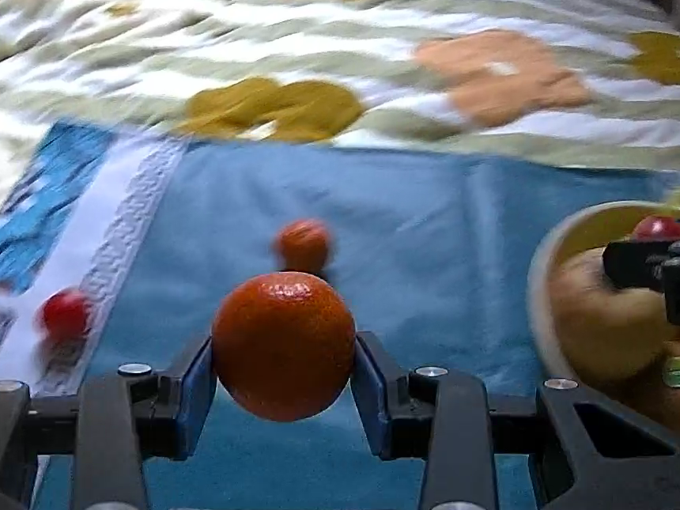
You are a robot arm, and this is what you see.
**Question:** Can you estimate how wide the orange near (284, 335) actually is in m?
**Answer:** 0.033m

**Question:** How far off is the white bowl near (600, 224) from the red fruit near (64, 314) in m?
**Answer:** 0.346m

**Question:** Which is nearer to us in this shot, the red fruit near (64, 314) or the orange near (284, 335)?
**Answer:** the orange

